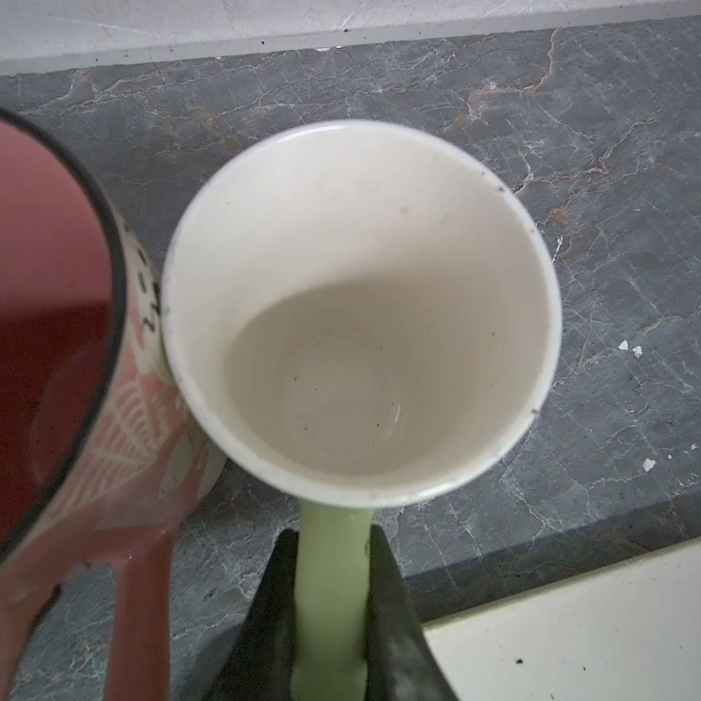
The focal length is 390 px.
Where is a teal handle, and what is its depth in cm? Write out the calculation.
Pixel: (335, 531)
Endpoints: (295, 600), (366, 603)
Apparent span = sqrt((366 - 295)^2 + (603 - 600)^2) = 71 px
Actual span ≈ 1.2 cm
Distance = focal length * actual span / apparent span = 390 * 1.2 / 71 = 6.6 cm
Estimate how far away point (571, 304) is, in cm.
20.5
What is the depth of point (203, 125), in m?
0.22
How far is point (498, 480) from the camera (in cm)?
17.4
